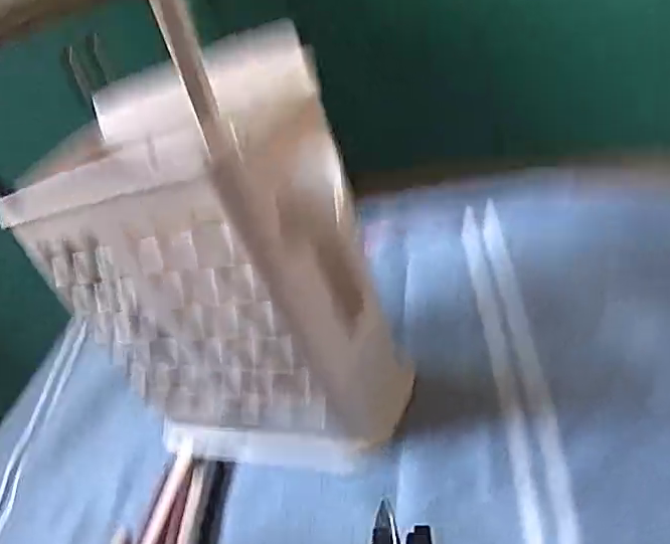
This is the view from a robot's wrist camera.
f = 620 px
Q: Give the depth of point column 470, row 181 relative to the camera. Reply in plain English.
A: Looking through the camera, point column 470, row 181 is about 1.58 metres away.
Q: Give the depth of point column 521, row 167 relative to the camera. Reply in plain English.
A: Looking through the camera, point column 521, row 167 is about 1.50 metres away.
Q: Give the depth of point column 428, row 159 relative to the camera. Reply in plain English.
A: Looking through the camera, point column 428, row 159 is about 1.58 metres away.
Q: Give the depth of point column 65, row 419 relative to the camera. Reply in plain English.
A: Looking through the camera, point column 65, row 419 is about 0.37 metres away.
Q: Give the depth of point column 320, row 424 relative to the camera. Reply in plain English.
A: Looking through the camera, point column 320, row 424 is about 0.26 metres away.
